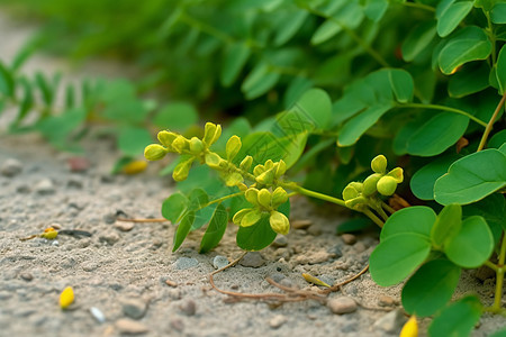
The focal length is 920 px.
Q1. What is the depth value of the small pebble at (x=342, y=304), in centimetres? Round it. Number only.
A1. 29

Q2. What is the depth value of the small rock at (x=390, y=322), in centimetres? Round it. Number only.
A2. 28

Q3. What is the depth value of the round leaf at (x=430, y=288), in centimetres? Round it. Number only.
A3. 28

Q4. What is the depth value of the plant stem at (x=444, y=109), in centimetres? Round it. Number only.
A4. 33

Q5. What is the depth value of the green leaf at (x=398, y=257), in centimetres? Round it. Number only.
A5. 28

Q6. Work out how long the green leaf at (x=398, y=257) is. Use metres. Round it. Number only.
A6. 0.02

